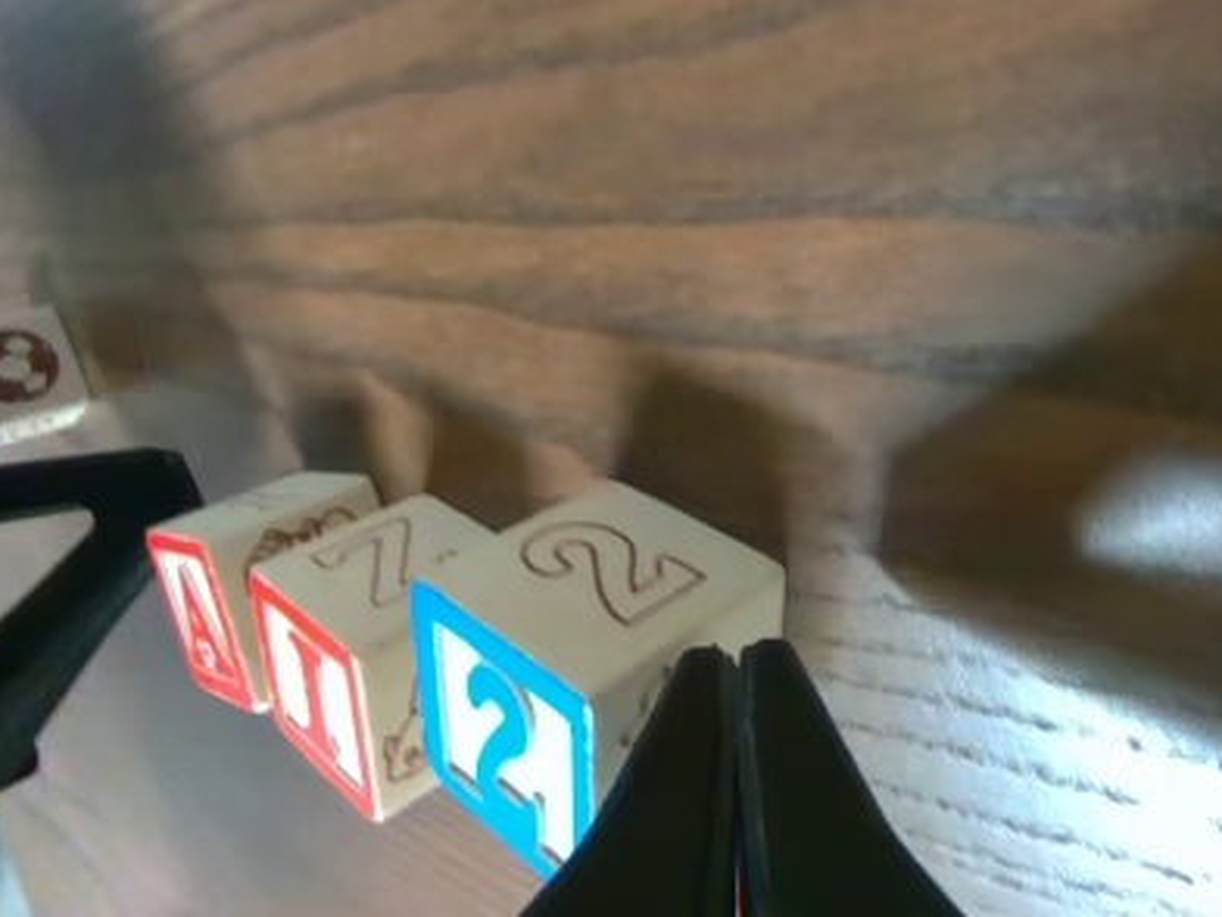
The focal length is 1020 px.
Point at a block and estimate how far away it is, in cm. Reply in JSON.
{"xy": [562, 616], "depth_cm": 10.3}
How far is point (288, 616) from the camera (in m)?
0.138
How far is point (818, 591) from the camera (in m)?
0.112
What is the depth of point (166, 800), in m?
0.360
